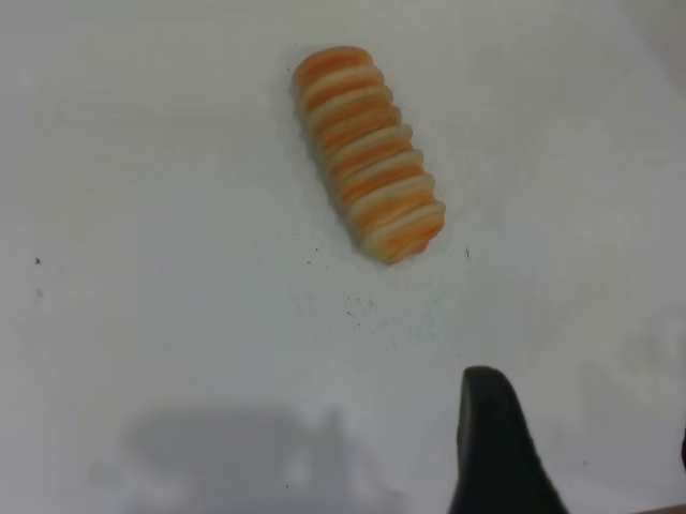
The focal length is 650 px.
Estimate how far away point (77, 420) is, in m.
0.385
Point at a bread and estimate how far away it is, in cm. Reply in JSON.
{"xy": [372, 166], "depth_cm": 40.9}
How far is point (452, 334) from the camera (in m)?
0.431
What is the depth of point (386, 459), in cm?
40.6
